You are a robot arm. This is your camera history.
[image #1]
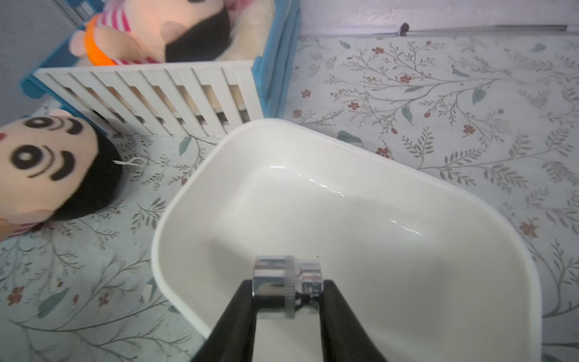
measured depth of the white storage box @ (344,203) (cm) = 21.9
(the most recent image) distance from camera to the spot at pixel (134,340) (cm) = 19.0
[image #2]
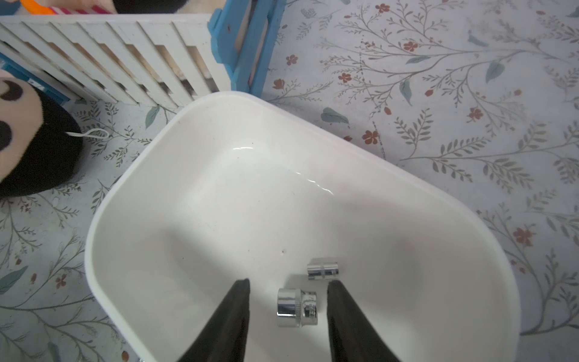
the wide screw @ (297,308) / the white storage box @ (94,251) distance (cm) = 15.0
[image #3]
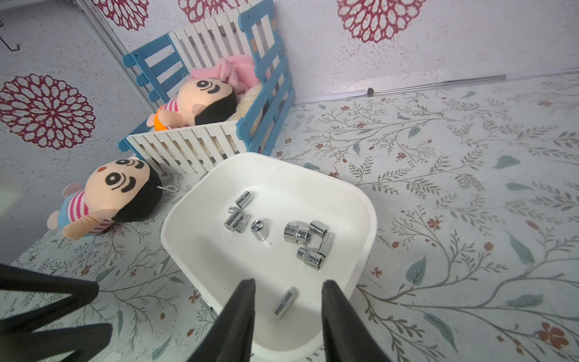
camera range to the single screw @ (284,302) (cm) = 22.3
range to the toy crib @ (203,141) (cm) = 37.0
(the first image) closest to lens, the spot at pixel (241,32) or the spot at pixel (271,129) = spot at pixel (271,129)
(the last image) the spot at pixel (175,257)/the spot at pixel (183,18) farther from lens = spot at pixel (183,18)
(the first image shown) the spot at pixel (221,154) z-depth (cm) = 20.0
